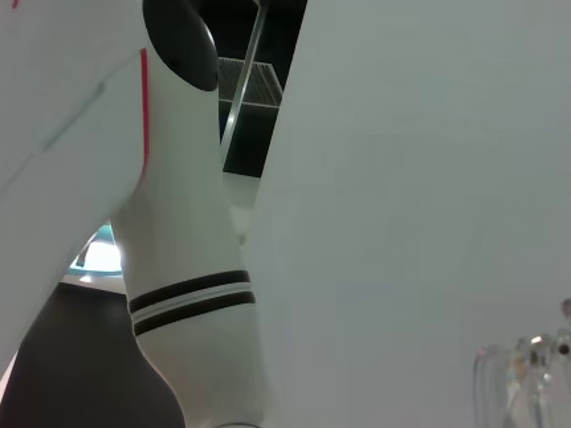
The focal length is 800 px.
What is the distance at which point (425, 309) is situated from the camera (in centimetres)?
74.6

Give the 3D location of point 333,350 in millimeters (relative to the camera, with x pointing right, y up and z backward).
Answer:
(45, -128, -761)

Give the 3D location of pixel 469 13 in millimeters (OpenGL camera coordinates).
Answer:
(191, 208, -816)

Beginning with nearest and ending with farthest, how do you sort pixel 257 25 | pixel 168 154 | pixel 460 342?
1. pixel 168 154
2. pixel 460 342
3. pixel 257 25

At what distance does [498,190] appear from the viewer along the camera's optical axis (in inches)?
29.78

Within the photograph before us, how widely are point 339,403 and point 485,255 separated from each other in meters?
0.192

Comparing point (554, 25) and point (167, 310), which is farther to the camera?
point (554, 25)

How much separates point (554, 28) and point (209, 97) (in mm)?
468

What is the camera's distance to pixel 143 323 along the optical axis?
1.441 feet

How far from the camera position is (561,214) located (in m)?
0.732

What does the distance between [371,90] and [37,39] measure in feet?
1.954

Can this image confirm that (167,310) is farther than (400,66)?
No

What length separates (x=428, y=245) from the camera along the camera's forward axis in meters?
0.762

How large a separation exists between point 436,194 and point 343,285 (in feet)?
0.416

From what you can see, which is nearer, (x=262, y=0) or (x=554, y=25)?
(x=554, y=25)

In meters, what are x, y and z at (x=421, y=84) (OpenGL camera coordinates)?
(0.140, 0.133, -0.811)

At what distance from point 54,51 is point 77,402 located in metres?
4.060

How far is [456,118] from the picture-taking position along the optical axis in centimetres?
79.0

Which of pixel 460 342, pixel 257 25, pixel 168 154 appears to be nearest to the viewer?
pixel 168 154

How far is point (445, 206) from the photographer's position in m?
0.768

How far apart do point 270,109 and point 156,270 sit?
3.556 m

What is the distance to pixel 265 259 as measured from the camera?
2.646ft

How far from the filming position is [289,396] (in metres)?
0.760
